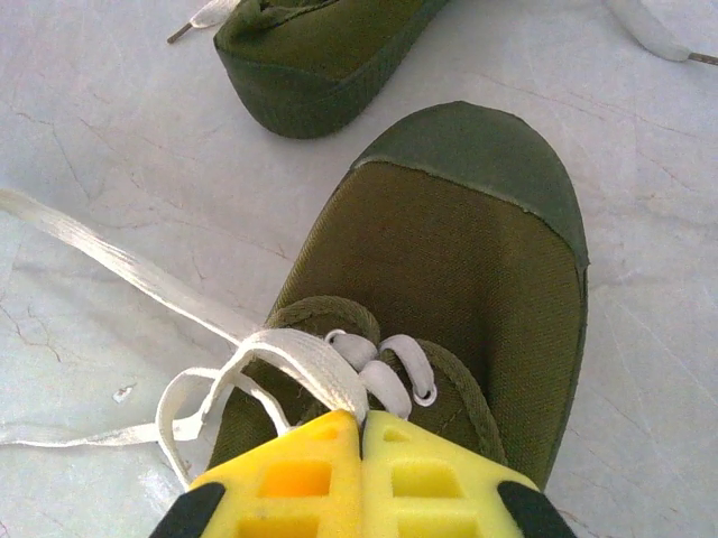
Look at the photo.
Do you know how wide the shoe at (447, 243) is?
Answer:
roughly 9.6 cm
